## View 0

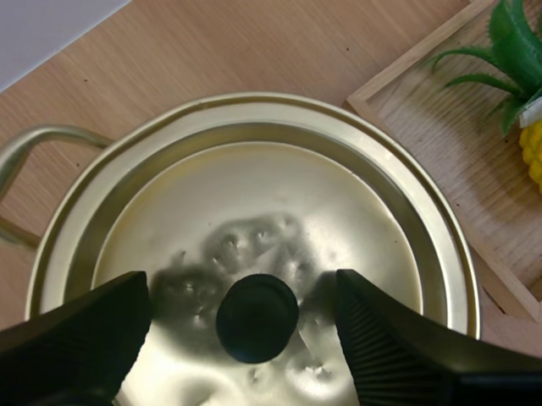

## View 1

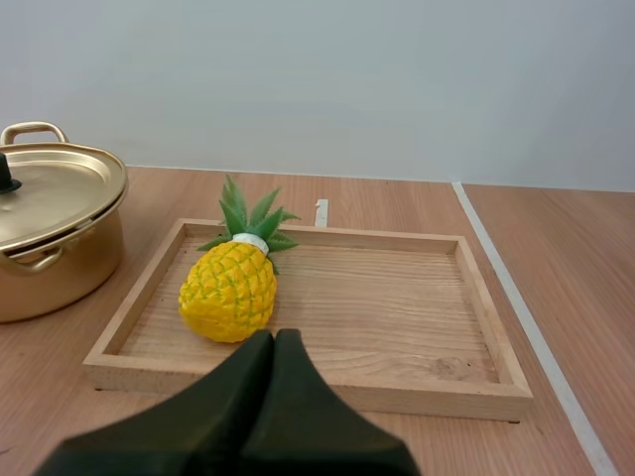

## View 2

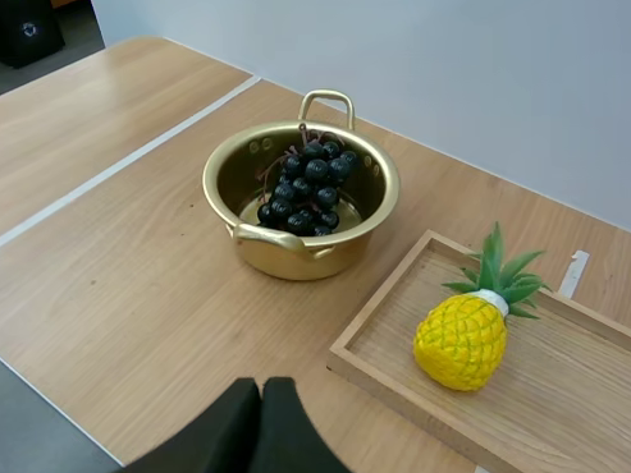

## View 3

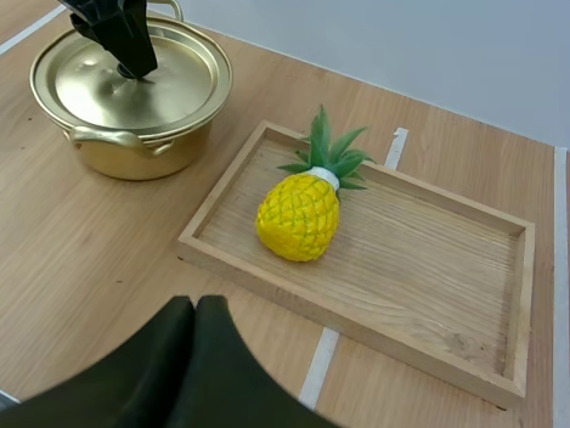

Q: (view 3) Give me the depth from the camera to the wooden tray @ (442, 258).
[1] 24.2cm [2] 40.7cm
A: 2
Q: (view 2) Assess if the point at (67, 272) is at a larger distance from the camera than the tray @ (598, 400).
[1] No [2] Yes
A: 2
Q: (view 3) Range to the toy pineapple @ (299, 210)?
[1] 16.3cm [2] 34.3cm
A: 2
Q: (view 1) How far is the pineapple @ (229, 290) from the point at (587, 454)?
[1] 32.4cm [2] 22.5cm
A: 2
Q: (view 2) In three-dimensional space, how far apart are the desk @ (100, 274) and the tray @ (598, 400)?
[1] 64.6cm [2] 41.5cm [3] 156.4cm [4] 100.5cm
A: 2
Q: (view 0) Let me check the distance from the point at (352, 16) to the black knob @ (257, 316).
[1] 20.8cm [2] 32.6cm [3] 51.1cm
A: 1
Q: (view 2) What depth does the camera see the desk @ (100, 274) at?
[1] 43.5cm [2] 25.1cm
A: 1
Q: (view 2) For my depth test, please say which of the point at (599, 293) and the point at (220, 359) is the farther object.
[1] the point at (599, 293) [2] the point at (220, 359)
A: 1
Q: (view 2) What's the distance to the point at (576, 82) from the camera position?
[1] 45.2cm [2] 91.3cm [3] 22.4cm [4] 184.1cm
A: 1
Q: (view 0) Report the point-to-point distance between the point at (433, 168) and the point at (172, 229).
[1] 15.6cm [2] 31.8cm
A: 1
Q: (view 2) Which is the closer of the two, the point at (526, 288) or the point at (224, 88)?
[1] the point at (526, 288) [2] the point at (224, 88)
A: 1
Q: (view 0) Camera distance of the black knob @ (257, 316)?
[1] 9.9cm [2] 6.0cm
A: 1
